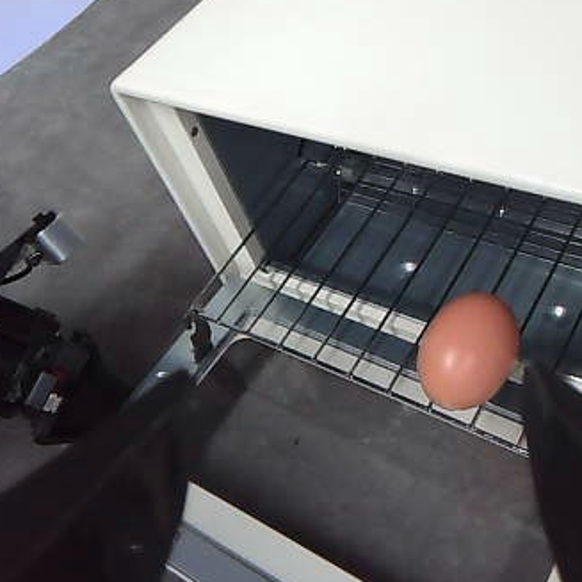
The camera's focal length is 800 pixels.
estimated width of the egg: 44 mm.
